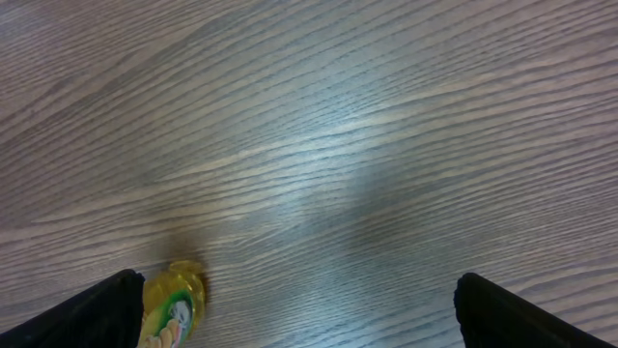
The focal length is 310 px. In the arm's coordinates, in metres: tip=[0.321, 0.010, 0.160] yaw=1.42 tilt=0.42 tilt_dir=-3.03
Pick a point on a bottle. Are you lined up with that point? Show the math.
Bottle: pixel (175, 291)
Where the gripper would land: (330, 210)
Offset right in the image: about -0.119 m
Offset up in the image: about -0.063 m
Image right, in the arm's axes = (cos(yaw), sin(yaw)) = (cos(1.42), sin(1.42)) = (0.150, 0.989)
Image up, in the arm's axes = (-sin(yaw), cos(yaw)) = (-0.989, 0.150)
Move = offset right * image right + offset up * image up = -0.119 * (0.150, 0.989) + (-0.063) * (-0.989, 0.150) = (0.044, -0.127) m
Target = tip + move = (0.321, 0.010) + (0.044, -0.127) = (0.365, -0.117) m
Distance to move = sqrt(0.044^2 + (-0.127)^2) = 0.134 m
Lined up (within 0.02 m)? 0.134 >= 0.02, so no
